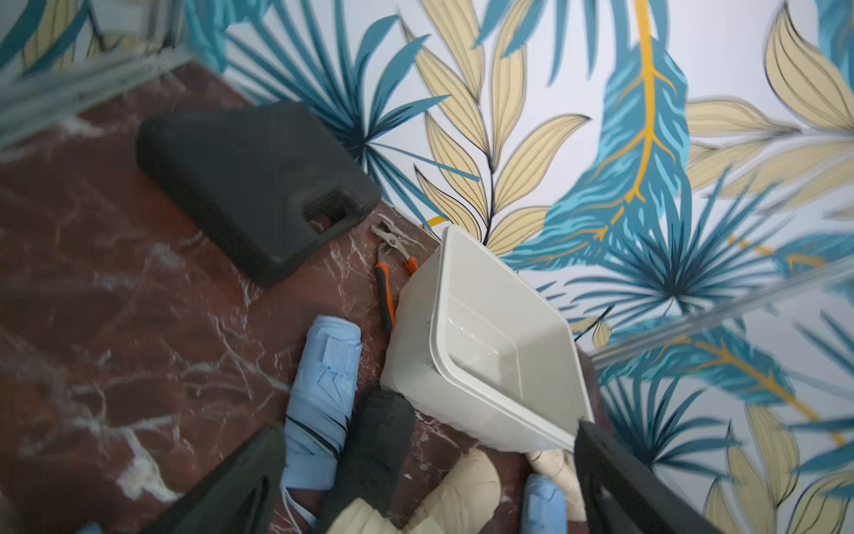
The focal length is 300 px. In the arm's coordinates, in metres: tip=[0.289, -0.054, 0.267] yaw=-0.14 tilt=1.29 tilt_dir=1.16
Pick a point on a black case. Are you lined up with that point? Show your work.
Black case: at (256, 169)
Where the gripper would land if lowered straight down: (206, 499)
Offset right in the image: about -0.084 m, after correcting for the viewing angle (in raw pixels, the point is right of the landing spot)
Offset up in the image: about 0.281 m
Image right, in the arm's axes = (cos(yaw), sin(yaw)) = (cos(-0.14), sin(-0.14)) = (0.990, -0.140)
Image up, in the arm's axes = (-sin(yaw), cos(yaw)) = (0.140, 0.990)
Move = offset right * image right + offset up * image up = -0.084 * (0.990, -0.140) + 0.281 * (0.140, 0.990) = (-0.044, 0.290) m
New position = tip + move = (0.289, -0.054) + (-0.044, 0.290) = (0.245, 0.236) m
Distance to move = sqrt((-0.044)^2 + 0.290^2) = 0.293 m
Lined up (within 0.02 m)? 0.293 >= 0.02, so no
